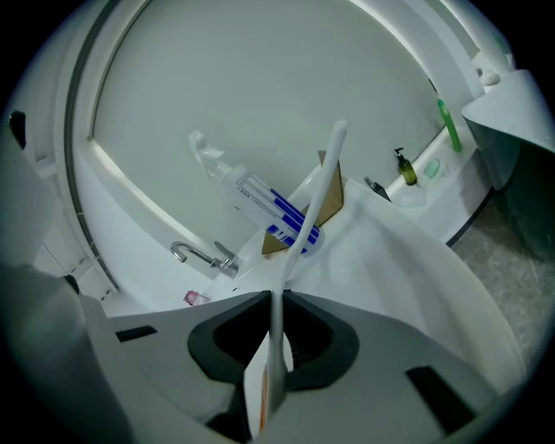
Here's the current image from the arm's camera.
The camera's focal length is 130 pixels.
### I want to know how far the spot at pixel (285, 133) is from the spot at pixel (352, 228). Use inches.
About 18.1 inches

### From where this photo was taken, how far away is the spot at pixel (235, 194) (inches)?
About 7.1 inches

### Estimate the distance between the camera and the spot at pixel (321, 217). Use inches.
About 10.0 inches

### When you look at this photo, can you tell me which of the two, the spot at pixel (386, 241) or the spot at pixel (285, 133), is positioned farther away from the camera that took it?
The spot at pixel (285, 133)

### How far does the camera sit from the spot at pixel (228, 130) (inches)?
About 17.9 inches

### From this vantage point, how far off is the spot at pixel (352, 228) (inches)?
About 6.8 inches

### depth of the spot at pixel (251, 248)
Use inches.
About 19.5 inches

